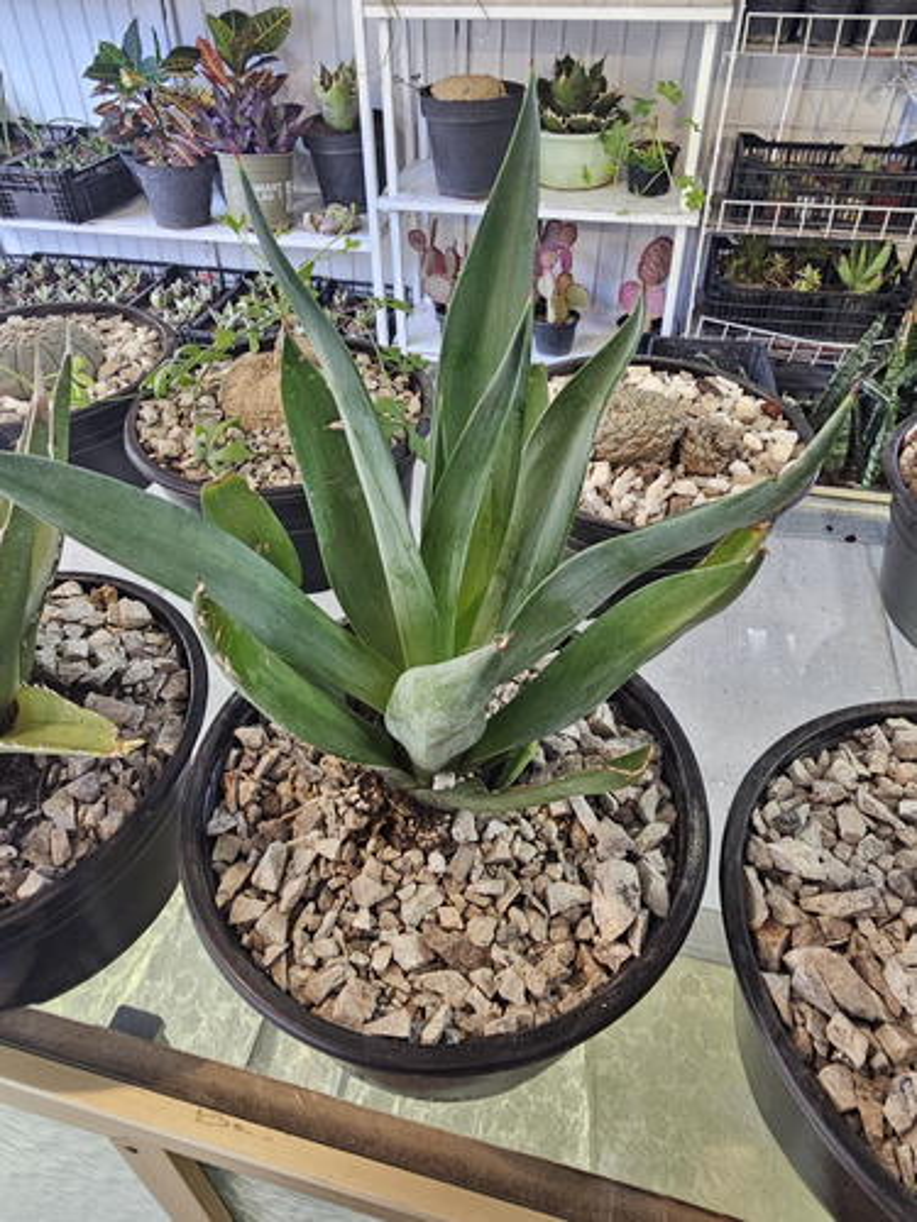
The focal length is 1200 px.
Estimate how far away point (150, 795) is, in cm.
75.9
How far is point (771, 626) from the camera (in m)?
0.978
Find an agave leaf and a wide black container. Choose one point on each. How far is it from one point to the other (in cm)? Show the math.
Agave leaf: pixel (365, 458), depth ≈ 66.3 cm
Wide black container: pixel (470, 1054), depth ≈ 68.5 cm
Gap in the image plane ≈ 34.2 cm
Depth gap = 68.5 − 66.3 = 2.2 cm
Total distance = √(gap in the image plane² + depth gap²) = √(34.2² + 2.2²) = 34.3 cm
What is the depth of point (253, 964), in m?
0.711
